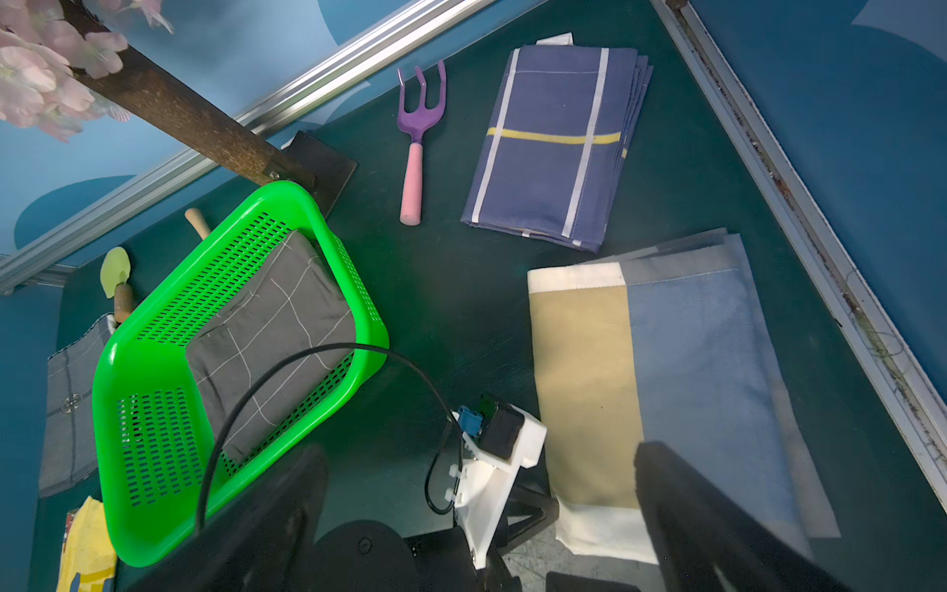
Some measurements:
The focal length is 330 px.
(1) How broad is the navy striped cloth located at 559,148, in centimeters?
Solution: Something like 16.6 cm.
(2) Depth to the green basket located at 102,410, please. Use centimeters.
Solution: That's 40.9 cm.
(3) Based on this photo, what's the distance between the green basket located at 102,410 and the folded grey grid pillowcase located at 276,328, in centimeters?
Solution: Around 21.8 cm, point to point.
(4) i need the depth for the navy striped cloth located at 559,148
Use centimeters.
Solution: It's about 38.0 cm away.
